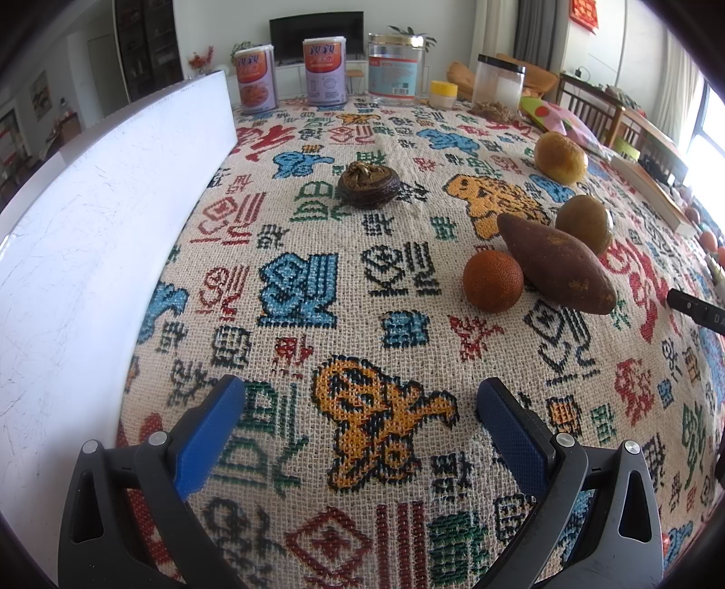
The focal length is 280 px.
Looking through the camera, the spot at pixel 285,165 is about 232mm away.
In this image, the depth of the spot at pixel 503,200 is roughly 200mm.
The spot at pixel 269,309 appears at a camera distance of 138mm.
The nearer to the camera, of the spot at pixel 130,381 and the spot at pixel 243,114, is the spot at pixel 130,381.
